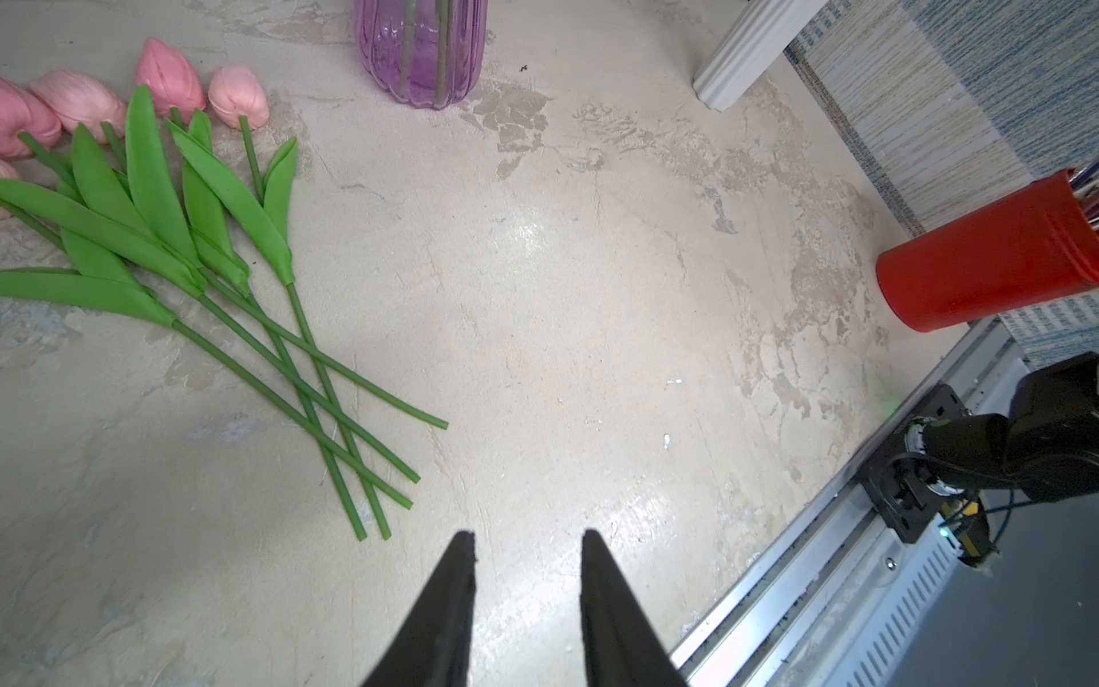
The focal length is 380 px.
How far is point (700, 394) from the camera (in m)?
0.340
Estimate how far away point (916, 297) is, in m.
0.447
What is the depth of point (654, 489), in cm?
29.9
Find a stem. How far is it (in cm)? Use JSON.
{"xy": [181, 327], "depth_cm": 22.9}
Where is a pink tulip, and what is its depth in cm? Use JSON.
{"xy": [166, 70], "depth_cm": 24.7}
